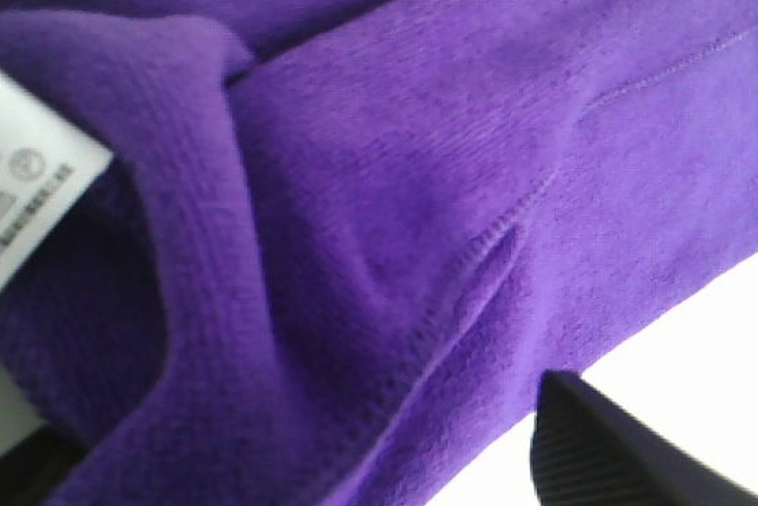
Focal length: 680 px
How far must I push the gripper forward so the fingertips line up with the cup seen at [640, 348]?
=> No cup visible
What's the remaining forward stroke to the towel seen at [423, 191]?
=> Approx. 1.8 centimeters
